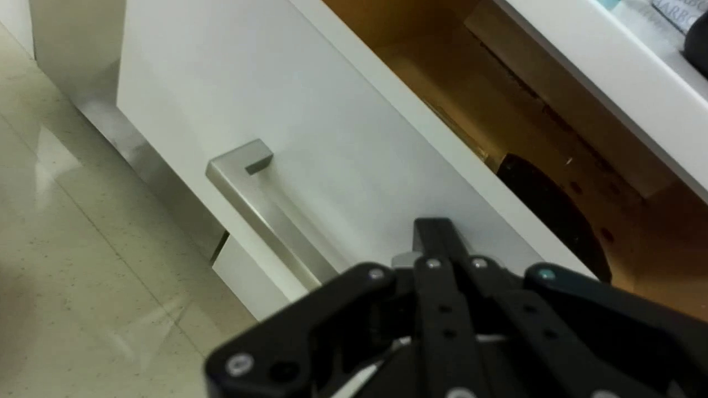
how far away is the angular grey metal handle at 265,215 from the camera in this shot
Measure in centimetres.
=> 18.4 centimetres
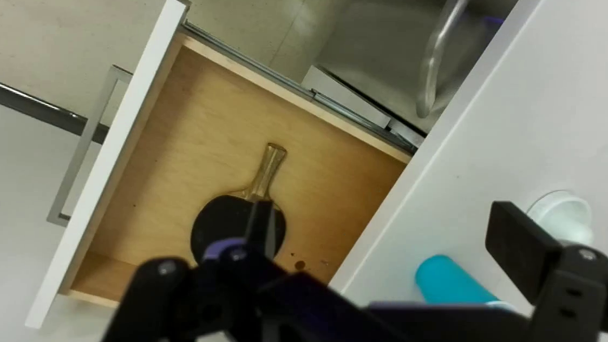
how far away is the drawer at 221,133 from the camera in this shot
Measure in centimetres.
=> 60.1 centimetres
